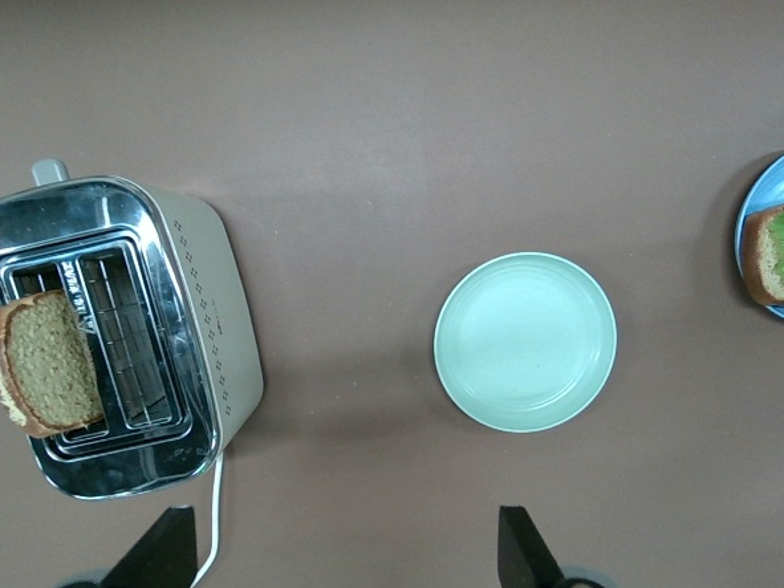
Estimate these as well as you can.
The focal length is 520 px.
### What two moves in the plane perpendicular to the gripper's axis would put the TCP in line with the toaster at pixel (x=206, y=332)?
132 mm left; 32 mm up

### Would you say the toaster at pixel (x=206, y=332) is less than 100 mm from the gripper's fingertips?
no

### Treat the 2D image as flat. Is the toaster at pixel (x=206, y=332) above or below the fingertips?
above

